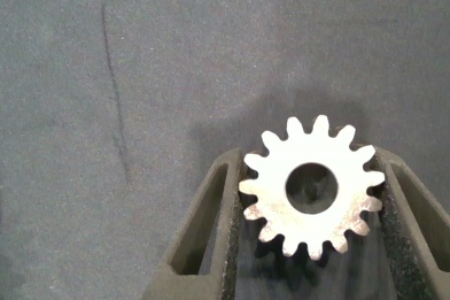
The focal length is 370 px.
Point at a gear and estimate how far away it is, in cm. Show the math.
Position in the image: (316, 158)
Endpoints: (306, 243), (317, 117)
Size in the image = sqrt((317 - 306)^2 + (243 - 117)^2) = 126 px
True size: about 3.7 cm
Depth = focal length * true size / size in the image = 370 * 3.7 / 126 = 10.9 cm
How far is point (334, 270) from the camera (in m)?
0.133
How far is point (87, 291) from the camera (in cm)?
13.8
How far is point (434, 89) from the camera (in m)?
0.125
